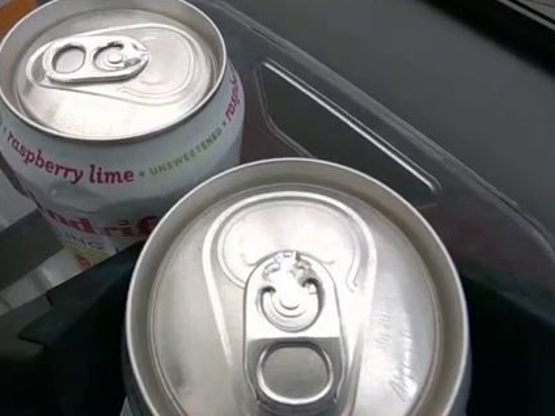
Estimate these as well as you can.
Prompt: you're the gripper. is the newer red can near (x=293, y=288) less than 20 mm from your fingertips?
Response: no

